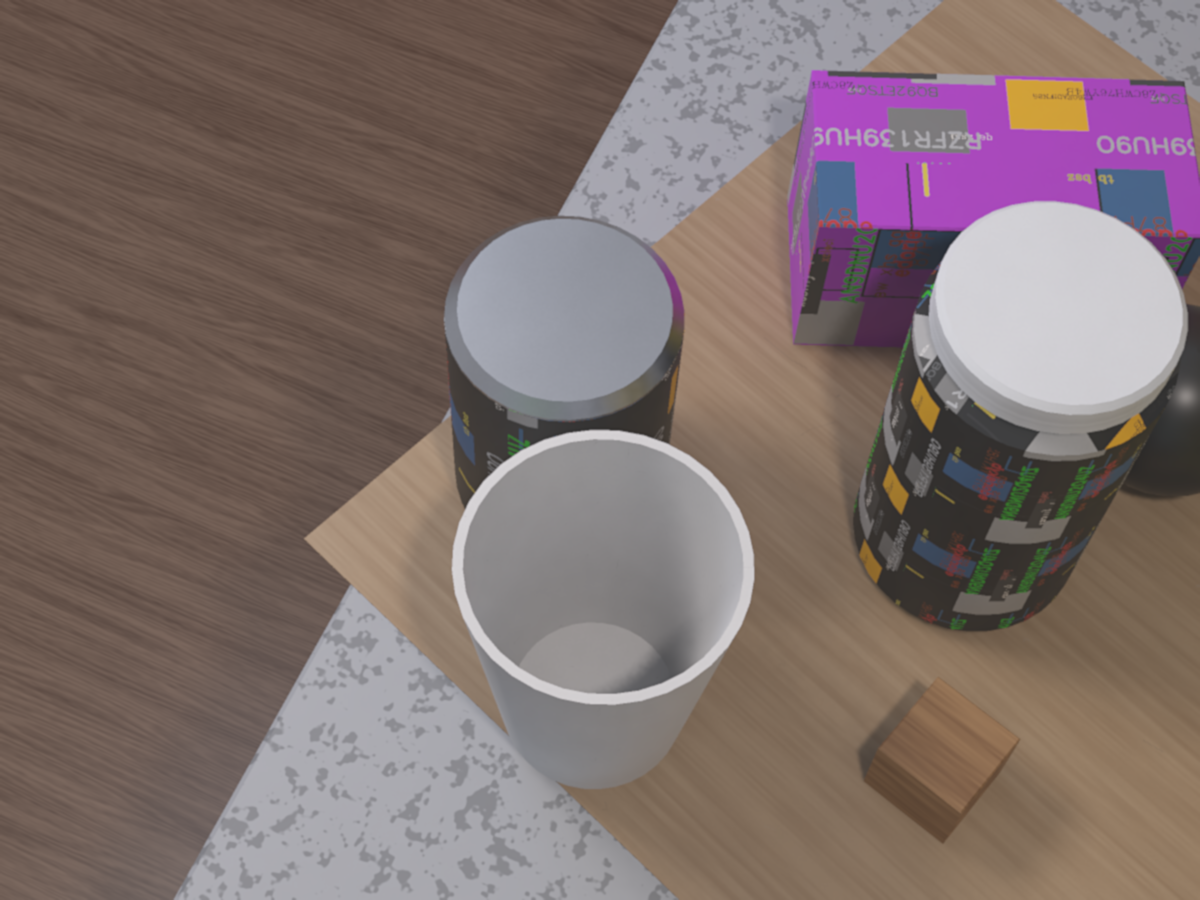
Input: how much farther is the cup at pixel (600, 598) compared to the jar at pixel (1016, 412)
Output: 4.2 inches.
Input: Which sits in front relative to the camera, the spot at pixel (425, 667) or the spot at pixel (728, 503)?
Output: The spot at pixel (728, 503).
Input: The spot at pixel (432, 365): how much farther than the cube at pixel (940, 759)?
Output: 33.2 inches.
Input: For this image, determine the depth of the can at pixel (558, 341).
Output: 24.0 inches.
